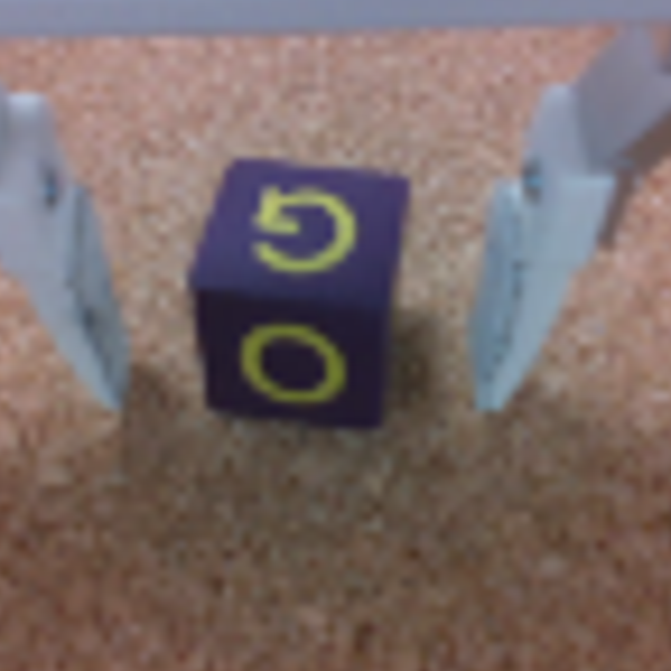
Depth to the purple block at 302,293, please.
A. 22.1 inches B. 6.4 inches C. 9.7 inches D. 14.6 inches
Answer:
B.
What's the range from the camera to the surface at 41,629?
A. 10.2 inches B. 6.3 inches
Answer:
B.
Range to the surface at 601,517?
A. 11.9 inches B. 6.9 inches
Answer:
B.
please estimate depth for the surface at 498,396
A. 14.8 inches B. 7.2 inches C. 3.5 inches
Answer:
B.
